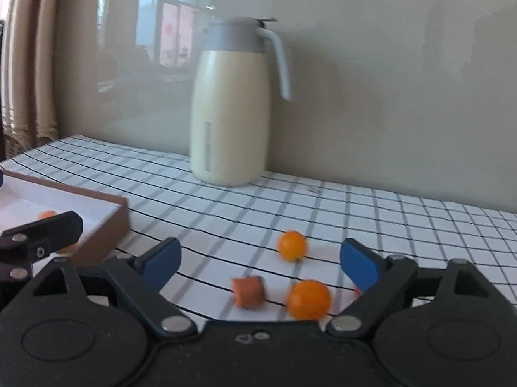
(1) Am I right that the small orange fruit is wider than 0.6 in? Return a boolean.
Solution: true
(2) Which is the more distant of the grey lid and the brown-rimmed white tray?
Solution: the grey lid
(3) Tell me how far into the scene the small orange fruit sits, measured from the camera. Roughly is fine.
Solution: about 12 in
